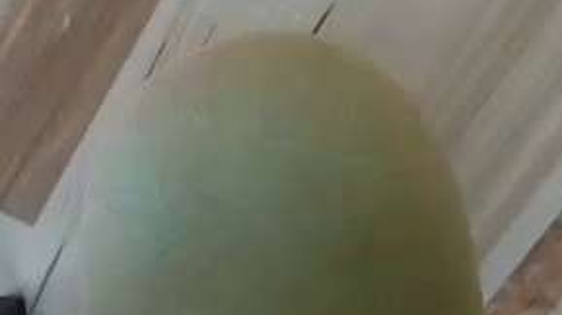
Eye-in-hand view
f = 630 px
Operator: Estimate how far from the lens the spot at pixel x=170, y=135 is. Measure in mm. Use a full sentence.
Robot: Seen from the camera, the spot at pixel x=170, y=135 lies at a depth of 71 mm.
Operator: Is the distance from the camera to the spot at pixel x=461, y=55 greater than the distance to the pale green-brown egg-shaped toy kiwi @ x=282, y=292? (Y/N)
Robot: Y
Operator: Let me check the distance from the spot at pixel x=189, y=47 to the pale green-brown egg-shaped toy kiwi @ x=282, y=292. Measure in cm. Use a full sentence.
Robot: The segment joining the spot at pixel x=189, y=47 and the pale green-brown egg-shaped toy kiwi @ x=282, y=292 has a length of 4.3 cm.
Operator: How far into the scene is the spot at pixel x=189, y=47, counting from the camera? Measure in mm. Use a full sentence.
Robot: The distance from the camera to the spot at pixel x=189, y=47 is 95 mm.
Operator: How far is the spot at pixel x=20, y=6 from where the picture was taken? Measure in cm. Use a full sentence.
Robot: Relative to the camera, the spot at pixel x=20, y=6 sits at a depth of 8.4 cm.
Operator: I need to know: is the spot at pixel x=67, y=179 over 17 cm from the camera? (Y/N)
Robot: N
